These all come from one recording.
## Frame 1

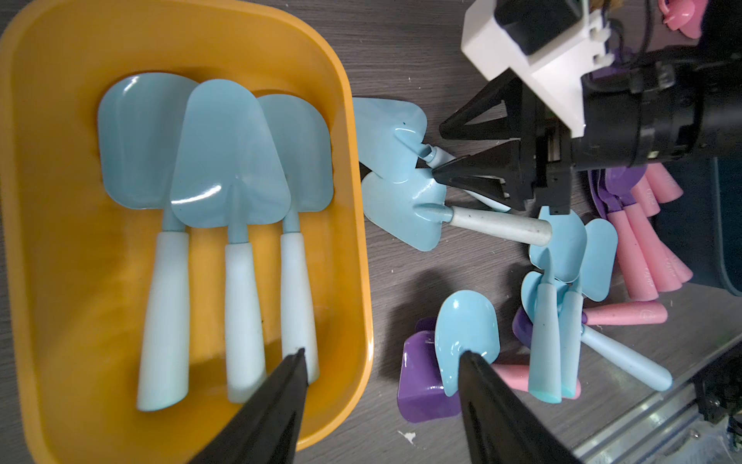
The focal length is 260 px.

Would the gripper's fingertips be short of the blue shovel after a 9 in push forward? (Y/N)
N

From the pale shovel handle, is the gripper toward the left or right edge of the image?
left

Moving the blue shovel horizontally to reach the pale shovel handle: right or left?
right

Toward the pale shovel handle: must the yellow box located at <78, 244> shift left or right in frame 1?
right

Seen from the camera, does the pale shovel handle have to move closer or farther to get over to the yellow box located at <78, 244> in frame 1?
closer

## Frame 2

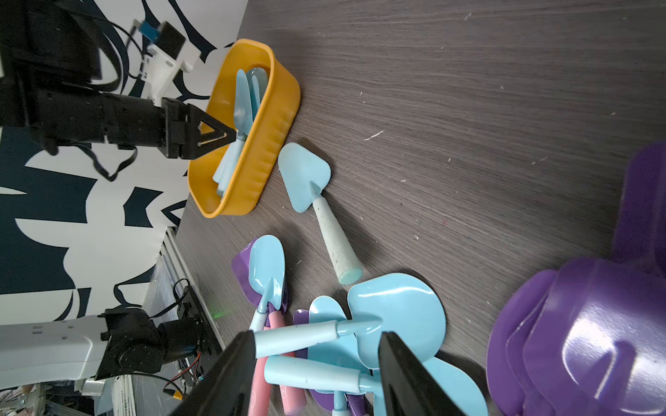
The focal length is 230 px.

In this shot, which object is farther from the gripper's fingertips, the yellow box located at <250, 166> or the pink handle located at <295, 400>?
the yellow box

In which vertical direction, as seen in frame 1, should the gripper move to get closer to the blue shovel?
up

